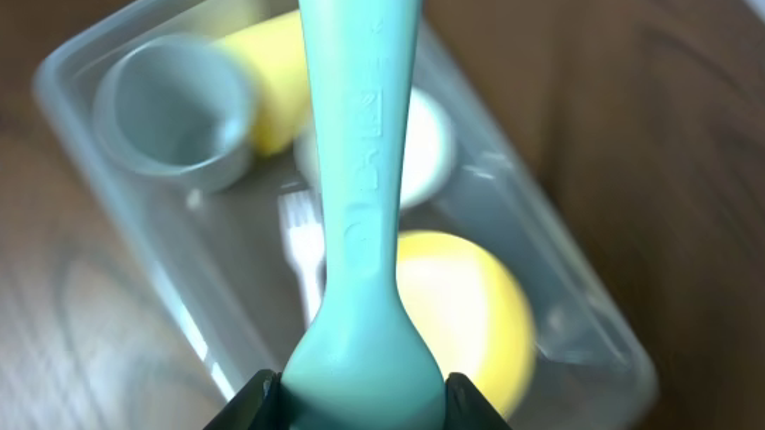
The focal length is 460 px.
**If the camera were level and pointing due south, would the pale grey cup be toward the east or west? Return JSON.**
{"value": "east"}

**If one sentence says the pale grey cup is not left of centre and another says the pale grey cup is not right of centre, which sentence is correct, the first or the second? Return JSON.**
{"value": "the second"}

